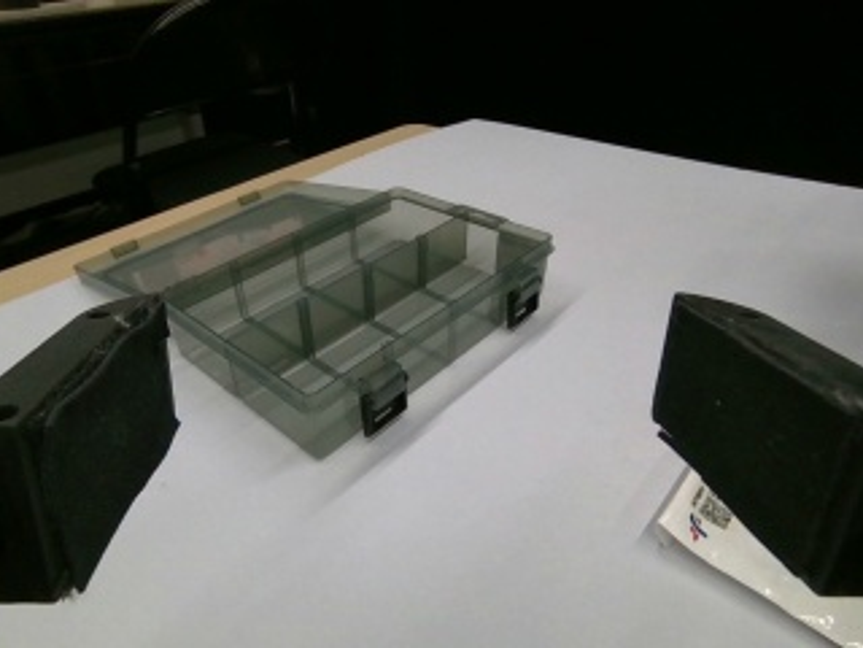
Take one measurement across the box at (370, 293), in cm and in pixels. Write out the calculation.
Physical span ≈ 21.9 cm
Edge pixels: (191, 363), (536, 230)
Span in the image = √((536 − 191)² + (363 − 230)²) = 370 px
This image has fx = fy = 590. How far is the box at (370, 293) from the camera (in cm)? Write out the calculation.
Depth = focal length × physical span ÷ span in the image = 590 × 21.9 ÷ 370 = 34.9 cm
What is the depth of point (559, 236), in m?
0.44
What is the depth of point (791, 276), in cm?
38.1
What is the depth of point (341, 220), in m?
0.40
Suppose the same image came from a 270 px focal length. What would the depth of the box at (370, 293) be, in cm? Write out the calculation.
Depth = focal length × physical span ÷ span in the image = 270 × 21.9 ÷ 370 = 16.0 cm
